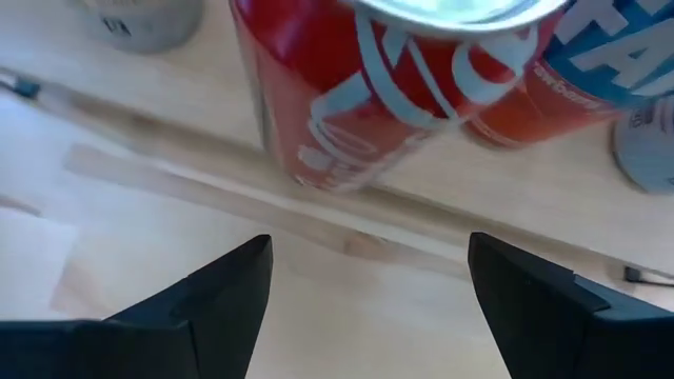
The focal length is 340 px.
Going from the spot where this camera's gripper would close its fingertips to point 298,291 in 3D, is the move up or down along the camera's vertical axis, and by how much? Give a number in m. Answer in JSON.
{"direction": "down", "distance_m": 0.039}

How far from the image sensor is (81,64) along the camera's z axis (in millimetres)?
155

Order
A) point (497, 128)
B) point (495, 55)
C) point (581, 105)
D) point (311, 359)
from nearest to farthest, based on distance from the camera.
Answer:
point (495, 55) < point (581, 105) < point (497, 128) < point (311, 359)

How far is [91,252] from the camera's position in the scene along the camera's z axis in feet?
0.606

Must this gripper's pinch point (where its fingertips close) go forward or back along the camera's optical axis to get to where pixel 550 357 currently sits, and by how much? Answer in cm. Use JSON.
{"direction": "back", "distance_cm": 3.9}

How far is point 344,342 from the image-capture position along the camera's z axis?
20.0 centimetres

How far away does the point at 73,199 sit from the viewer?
0.614ft

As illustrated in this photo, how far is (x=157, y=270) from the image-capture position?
189mm

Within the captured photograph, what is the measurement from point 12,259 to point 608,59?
27.4 cm

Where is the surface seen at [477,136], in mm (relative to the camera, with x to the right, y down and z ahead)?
(72, -29, 178)

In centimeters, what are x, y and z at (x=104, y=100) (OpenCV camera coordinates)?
(-11.0, -4.3, 15.7)

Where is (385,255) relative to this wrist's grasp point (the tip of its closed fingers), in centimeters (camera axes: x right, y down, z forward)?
(1.9, 2.0, 10.1)

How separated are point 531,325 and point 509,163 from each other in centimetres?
12.5

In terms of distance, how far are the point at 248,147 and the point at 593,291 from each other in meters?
0.145

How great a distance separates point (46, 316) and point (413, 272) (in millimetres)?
203

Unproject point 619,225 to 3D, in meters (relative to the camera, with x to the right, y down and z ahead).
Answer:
(0.155, 0.019, 0.187)

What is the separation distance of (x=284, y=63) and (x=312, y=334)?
0.574 ft

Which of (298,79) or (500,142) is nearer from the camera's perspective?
(298,79)

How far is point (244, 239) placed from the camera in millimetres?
199

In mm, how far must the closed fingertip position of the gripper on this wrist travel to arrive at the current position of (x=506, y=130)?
94

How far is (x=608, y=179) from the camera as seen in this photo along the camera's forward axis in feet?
0.620

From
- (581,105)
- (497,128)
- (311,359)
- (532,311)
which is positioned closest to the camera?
(532,311)

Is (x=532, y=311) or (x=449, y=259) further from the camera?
(x=449, y=259)

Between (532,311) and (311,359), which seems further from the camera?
(311,359)

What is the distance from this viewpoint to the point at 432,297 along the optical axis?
0.212 m

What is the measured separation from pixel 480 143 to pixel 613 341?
0.451 feet

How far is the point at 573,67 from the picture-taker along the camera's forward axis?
0.108m
